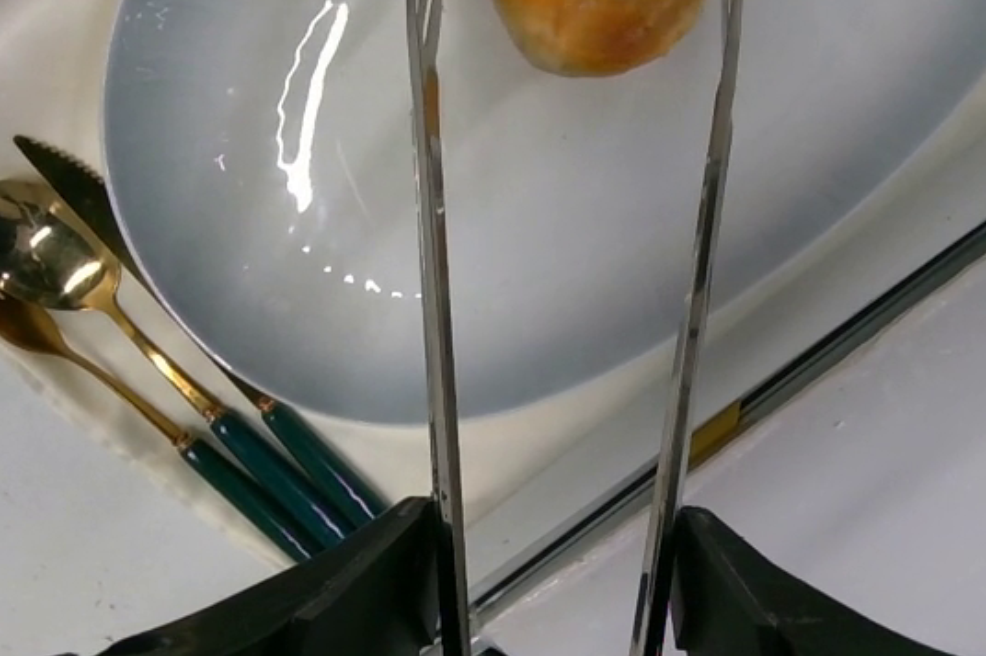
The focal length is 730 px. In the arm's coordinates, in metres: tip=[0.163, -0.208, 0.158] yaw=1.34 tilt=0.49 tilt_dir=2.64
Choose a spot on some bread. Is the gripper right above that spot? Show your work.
Bread: at (571, 32)
Going straight down, the gripper lands at: (519, 346)
Gap right in the image ~ 0.017 m
Gap up in the image ~ 0.099 m
Image right, in the arm's axes = (cos(yaw), sin(yaw)) = (cos(1.34), sin(1.34)) = (0.229, 0.973)
Image up, in the arm's axes = (-sin(yaw), cos(yaw)) = (-0.973, 0.229)
Move = gap right * image right + gap up * image up = 0.017 * (0.229, 0.973) + 0.099 * (-0.973, 0.229) = (-0.092, 0.039) m
Target = tip + move = (0.163, -0.208) + (-0.092, 0.039) = (0.071, -0.169) m
Length of the move = sqrt((-0.092)**2 + 0.039**2) = 0.100 m
Lined up (within 0.02 m)? 0.100 >= 0.02, so no
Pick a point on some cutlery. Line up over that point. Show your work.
Cutlery: at (76, 182)
Going straight down, the gripper lands at: (519, 346)
Gap right in the image ~ -0.142 m
Gap up in the image ~ 0.058 m
Image right, in the arm's axes = (cos(yaw), sin(yaw)) = (cos(1.34), sin(1.34)) = (0.229, 0.973)
Image up, in the arm's axes = (-sin(yaw), cos(yaw)) = (-0.973, 0.229)
Move = gap right * image right + gap up * image up = -0.142 * (0.229, 0.973) + 0.058 * (-0.973, 0.229) = (-0.089, -0.125) m
Target = tip + move = (0.163, -0.208) + (-0.089, -0.125) = (0.074, -0.333) m
Length of the move = sqrt((-0.089)**2 + (-0.125)**2) = 0.153 m
Lined up already (within 0.02 m)? 0.153 >= 0.02, so no
